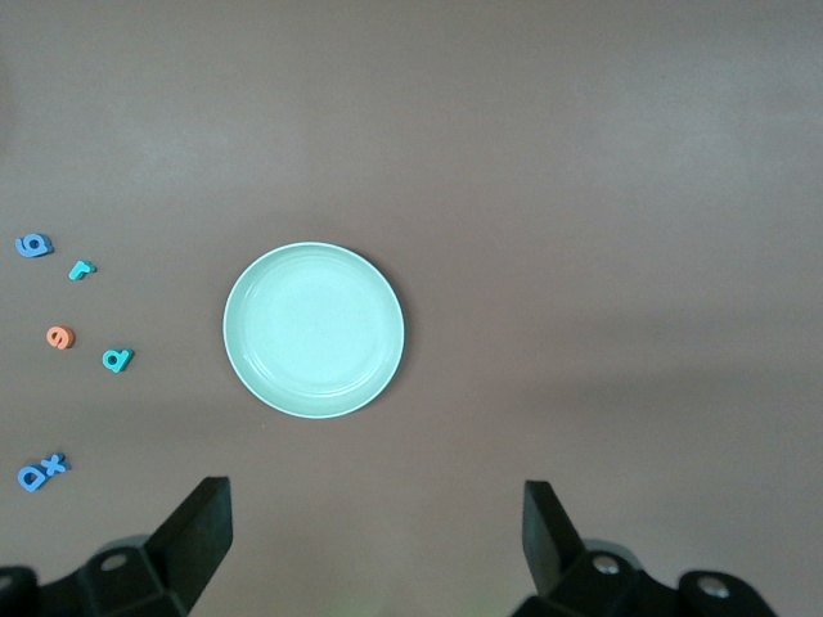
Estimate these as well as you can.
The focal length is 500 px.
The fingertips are 0.403 m off the tabletop.
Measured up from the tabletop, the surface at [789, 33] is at 0.000 m.
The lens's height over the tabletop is 0.552 m.
